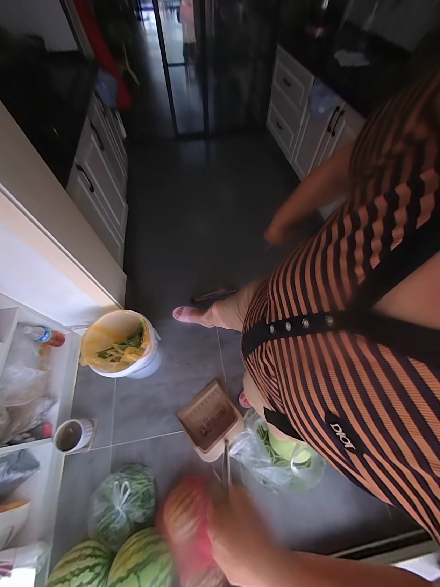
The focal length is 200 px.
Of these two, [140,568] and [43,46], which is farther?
[43,46]

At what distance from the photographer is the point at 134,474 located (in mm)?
873

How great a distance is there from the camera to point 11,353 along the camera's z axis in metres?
0.82

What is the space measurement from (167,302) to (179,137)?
1.75m

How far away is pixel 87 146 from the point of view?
1087 mm

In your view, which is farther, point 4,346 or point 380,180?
point 4,346

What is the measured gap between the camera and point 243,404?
40.73 inches

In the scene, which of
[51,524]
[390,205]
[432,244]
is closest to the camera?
[432,244]

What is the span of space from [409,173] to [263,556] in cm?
42.2

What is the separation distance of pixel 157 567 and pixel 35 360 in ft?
2.85

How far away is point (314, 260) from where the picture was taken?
0.23 m

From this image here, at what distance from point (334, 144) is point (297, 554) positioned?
163.9 centimetres

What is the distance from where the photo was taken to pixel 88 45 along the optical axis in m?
1.35

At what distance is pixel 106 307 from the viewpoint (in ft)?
3.14

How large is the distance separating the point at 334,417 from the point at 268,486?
0.95 m

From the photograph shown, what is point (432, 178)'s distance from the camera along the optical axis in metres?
0.14

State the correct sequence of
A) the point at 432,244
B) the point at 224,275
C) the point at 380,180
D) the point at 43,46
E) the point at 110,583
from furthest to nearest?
the point at 224,275 > the point at 43,46 > the point at 110,583 > the point at 380,180 > the point at 432,244

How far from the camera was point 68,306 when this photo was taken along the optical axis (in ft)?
3.07

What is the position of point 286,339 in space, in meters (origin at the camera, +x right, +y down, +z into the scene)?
(0.082, 0.057, 0.254)

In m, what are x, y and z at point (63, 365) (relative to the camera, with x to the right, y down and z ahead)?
(-0.808, 0.375, 1.047)

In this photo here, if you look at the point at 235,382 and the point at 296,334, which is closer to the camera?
the point at 296,334

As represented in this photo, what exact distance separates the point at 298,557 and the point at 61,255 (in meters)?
0.87

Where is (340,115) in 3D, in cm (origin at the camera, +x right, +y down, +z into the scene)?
(65.3, -96.2, 111.2)
